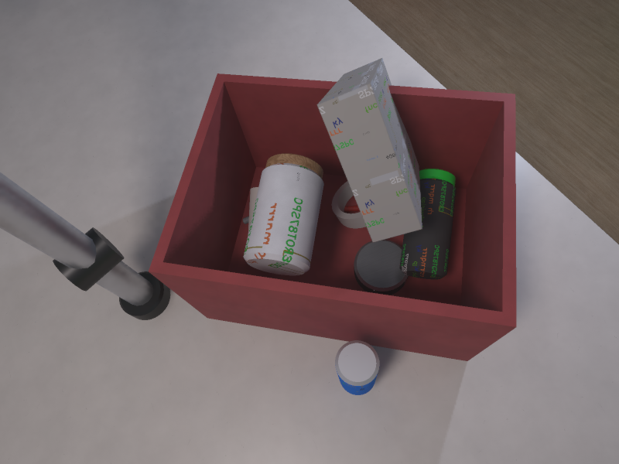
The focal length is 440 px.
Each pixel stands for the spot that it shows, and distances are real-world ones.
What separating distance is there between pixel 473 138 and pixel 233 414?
1.727 feet

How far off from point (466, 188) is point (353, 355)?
1.247ft

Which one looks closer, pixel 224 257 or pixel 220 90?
pixel 220 90

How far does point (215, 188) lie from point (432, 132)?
0.323 m

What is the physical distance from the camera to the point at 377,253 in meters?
0.683

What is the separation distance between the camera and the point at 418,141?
2.167 feet

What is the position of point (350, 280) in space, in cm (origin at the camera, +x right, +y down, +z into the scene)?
(6.6, 7.7, 70.6)

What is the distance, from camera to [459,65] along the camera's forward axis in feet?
6.426

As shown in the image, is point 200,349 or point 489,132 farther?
point 200,349

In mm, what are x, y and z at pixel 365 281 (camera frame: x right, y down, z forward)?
(84, 74, 667)

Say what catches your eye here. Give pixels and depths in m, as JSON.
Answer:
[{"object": "jar", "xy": [436, 230], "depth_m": 0.618}, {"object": "can", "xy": [379, 267], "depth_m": 0.673}, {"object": "box", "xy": [374, 151], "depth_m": 0.463}]

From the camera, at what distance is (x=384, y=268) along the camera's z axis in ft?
2.204

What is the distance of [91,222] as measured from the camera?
2.638 feet

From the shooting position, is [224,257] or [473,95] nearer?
[473,95]

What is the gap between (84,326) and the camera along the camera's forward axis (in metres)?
0.721

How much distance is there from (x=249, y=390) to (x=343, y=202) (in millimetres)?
333

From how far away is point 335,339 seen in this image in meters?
0.670

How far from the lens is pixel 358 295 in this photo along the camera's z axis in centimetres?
47.1
